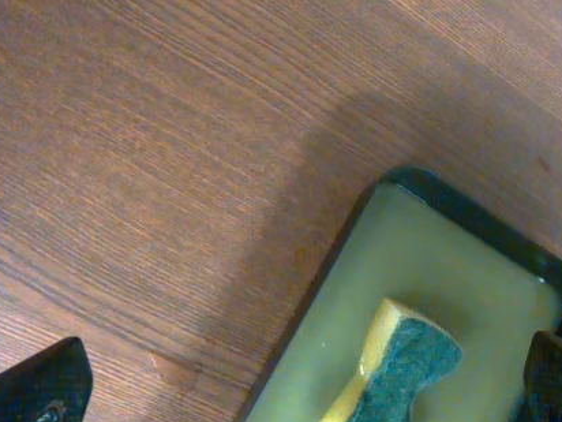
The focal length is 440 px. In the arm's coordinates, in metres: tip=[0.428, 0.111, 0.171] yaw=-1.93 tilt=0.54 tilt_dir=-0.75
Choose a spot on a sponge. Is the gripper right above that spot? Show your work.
Sponge: at (411, 353)
Where the gripper would land: (243, 270)
Gap right in the image ≈ 0.102 m
Gap up in the image ≈ -0.050 m
Image right, in the arm's axes = (cos(yaw), sin(yaw)) = (cos(-1.93), sin(-1.93)) = (-0.352, -0.936)
Image up, in the arm's axes = (-sin(yaw), cos(yaw)) = (0.936, -0.352)
Move = gap right × image right + gap up × image up = 0.102 × (-0.352, -0.936) + (-0.050) × (0.936, -0.352) = (-0.083, -0.078) m
New position = tip + move = (0.428, 0.111) + (-0.083, -0.078) = (0.345, 0.033) m
Distance to move = √((-0.083)² + (-0.078)²) = 0.114 m
Lined up (within 0.02 m)? 0.114 ≥ 0.02, so no
